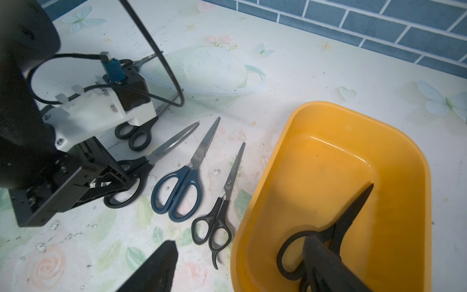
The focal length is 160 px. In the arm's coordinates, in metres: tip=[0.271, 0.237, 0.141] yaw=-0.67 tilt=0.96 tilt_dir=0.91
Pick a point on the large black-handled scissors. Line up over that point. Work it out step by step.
Large black-handled scissors: at (165, 149)
Spot straight below the gripper: (236, 245)
Offset right in the image ≈ -0.117 m
Offset up in the image ≈ 0.128 m
Image right, in the arm's axes = (cos(yaw), sin(yaw)) = (cos(-0.67), sin(-0.67)) = (0.784, -0.621)
Image up, in the arm's axes = (-sin(yaw), cos(yaw)) = (0.621, 0.784)
Move = offset right × image right + offset up × image up = -0.117 × (0.784, -0.621) + 0.128 × (0.621, 0.784) = (-0.012, 0.173) m
New position = tip + move = (0.271, 0.237) + (-0.012, 0.173) = (0.259, 0.410) m
Distance to move = √((-0.012)² + 0.173²) = 0.173 m
Lined up to begin with (within 0.02 m)? 0.173 ≥ 0.02, so no
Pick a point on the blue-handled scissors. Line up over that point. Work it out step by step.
Blue-handled scissors: at (182, 187)
Spot straight below the gripper: (236, 245)
Offset right in the image ≈ -0.078 m
Offset up in the image ≈ 0.067 m
Image right, in the arm's axes = (cos(yaw), sin(yaw)) = (cos(-0.67), sin(-0.67)) = (0.784, -0.621)
Image up, in the arm's axes = (-sin(yaw), cos(yaw)) = (0.621, 0.784)
Move = offset right × image right + offset up × image up = -0.078 × (0.784, -0.621) + 0.067 × (0.621, 0.784) = (-0.020, 0.101) m
New position = tip + move = (0.271, 0.237) + (-0.020, 0.101) = (0.251, 0.338) m
Distance to move = √((-0.020)² + 0.101²) = 0.103 m
Lined up to begin with (within 0.02 m)? 0.103 ≥ 0.02, so no
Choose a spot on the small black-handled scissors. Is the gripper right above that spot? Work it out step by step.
Small black-handled scissors: at (136, 135)
Spot straight below the gripper: (236, 245)
Offset right in the image ≈ -0.170 m
Offset up in the image ≈ 0.151 m
Image right, in the arm's axes = (cos(yaw), sin(yaw)) = (cos(-0.67), sin(-0.67)) = (0.784, -0.621)
Image up, in the arm's axes = (-sin(yaw), cos(yaw)) = (0.621, 0.784)
Move = offset right × image right + offset up × image up = -0.170 × (0.784, -0.621) + 0.151 × (0.621, 0.784) = (-0.040, 0.224) m
New position = tip + move = (0.271, 0.237) + (-0.040, 0.224) = (0.231, 0.461) m
Distance to move = √((-0.040)² + 0.224²) = 0.228 m
Lined up (within 0.02 m)? 0.228 ≥ 0.02, so no
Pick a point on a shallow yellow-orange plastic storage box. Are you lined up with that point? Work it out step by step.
Shallow yellow-orange plastic storage box: at (328, 157)
Spot straight below the gripper: (236, 245)
Offset right in the image ≈ 0.146 m
Offset up in the image ≈ 0.117 m
Image right, in the arm's axes = (cos(yaw), sin(yaw)) = (cos(-0.67), sin(-0.67)) = (0.784, -0.621)
Image up, in the arm's axes = (-sin(yaw), cos(yaw)) = (0.621, 0.784)
Move = offset right × image right + offset up × image up = 0.146 × (0.784, -0.621) + 0.117 × (0.621, 0.784) = (0.187, 0.001) m
New position = tip + move = (0.271, 0.237) + (0.187, 0.001) = (0.458, 0.238) m
Distance to move = √(0.187² + 0.001²) = 0.187 m
Lined up (within 0.02 m)? 0.187 ≥ 0.02, so no
